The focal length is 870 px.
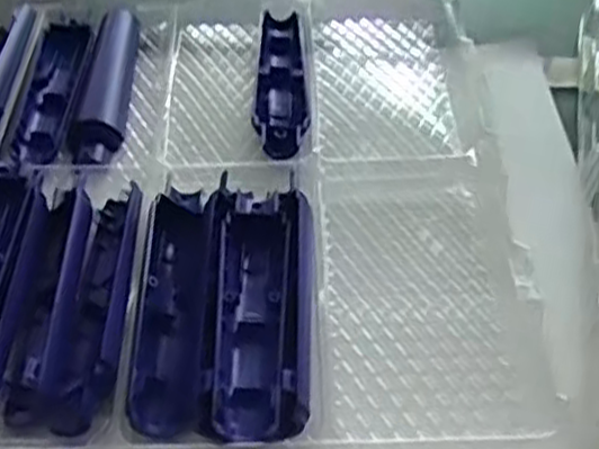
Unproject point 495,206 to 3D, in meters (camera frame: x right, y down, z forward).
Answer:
(0.121, -0.011, 0.543)

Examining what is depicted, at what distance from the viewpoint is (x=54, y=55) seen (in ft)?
2.20

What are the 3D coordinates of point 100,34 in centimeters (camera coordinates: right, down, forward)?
(-15.8, -15.1, 69.0)

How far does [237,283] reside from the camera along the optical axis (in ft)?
1.59

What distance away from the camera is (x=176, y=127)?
0.62 m

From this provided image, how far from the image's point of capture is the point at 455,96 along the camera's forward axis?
621 millimetres

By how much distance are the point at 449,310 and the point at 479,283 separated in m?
0.03

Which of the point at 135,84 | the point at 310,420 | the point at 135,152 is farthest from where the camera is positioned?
the point at 135,84

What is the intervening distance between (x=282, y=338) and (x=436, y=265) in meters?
0.12

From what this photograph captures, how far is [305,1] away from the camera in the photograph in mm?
717

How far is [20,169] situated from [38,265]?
7.9 centimetres

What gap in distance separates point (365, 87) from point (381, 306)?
21.9 centimetres

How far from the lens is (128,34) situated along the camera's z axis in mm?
695

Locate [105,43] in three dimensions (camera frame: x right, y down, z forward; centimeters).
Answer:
(-15.3, -14.3, 68.6)

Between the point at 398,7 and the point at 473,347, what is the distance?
384 millimetres

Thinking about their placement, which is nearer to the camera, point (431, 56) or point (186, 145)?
point (186, 145)

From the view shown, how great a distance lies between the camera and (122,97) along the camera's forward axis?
63.9 cm

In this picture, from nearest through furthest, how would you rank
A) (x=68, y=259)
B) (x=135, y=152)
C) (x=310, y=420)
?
(x=310, y=420), (x=68, y=259), (x=135, y=152)

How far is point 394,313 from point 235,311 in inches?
3.52

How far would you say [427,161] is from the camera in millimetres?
573

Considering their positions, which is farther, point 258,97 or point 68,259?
point 258,97

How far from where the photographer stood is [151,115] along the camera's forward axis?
0.63m

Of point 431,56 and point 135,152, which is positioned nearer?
point 135,152
